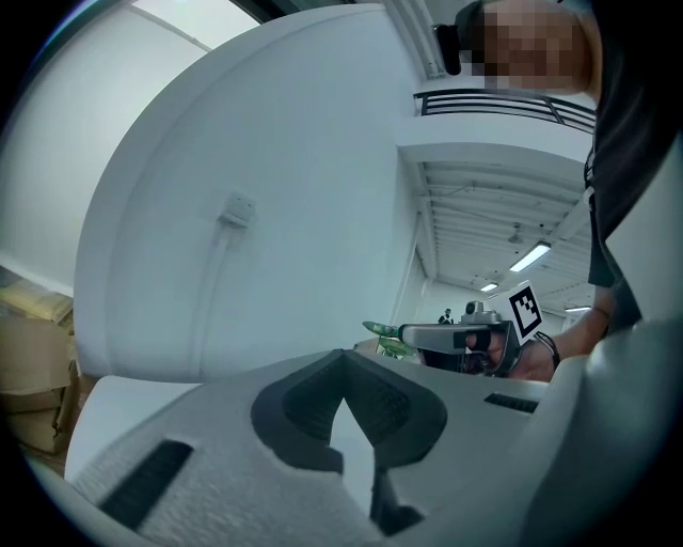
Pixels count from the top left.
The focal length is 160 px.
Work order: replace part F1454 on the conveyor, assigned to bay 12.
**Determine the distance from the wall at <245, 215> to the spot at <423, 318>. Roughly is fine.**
roughly 19ft

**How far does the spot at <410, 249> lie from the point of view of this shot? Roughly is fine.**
roughly 7ft

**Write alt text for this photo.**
Fisheye view past a gripper's dark jaws in a white-walled room, with a person in a dark top at the right holding a device with a black-and-white square marker.

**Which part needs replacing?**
The part to replace is F1454.

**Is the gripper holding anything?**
No, nothing can be seen between the gripper's jaws.

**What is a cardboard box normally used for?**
It is normally used for packing, storing or shipping things.

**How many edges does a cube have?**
Twelve edges

